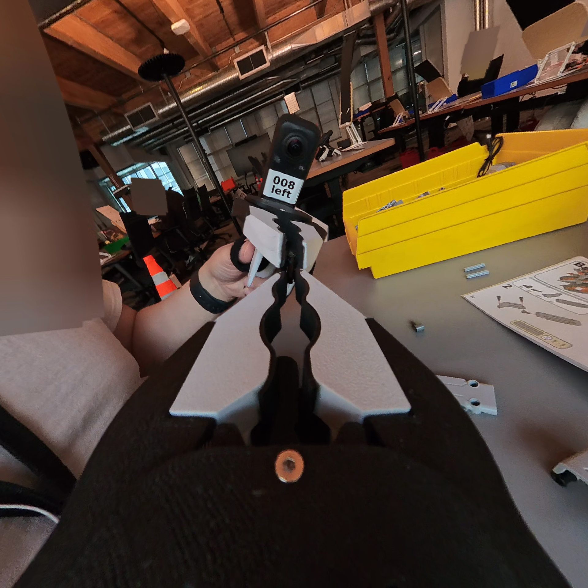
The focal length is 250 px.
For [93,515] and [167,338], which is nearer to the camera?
[93,515]

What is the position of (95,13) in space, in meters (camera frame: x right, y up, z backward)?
(-2.750, 3.880, -3.410)

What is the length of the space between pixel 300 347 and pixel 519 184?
32.2 cm

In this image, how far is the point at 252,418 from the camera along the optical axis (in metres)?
0.071

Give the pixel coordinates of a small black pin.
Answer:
(290,270)

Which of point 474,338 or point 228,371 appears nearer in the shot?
point 228,371

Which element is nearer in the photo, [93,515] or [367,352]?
[93,515]

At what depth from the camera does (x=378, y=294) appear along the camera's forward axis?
34.2 centimetres

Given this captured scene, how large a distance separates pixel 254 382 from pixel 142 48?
685.2 centimetres

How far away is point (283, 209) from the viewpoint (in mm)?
249

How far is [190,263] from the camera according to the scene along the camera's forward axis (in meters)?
3.608

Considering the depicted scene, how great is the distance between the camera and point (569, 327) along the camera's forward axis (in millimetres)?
199

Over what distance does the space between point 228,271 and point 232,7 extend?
668.9 centimetres

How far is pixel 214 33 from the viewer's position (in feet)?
16.201

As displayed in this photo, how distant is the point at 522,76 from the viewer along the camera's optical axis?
1894 millimetres

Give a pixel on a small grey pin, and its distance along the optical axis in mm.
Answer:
(417, 326), 259 mm

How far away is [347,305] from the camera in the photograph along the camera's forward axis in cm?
10.4

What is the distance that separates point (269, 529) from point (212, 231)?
403.1 cm

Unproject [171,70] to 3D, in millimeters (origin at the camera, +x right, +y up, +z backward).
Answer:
(-1087, 1972, -2181)
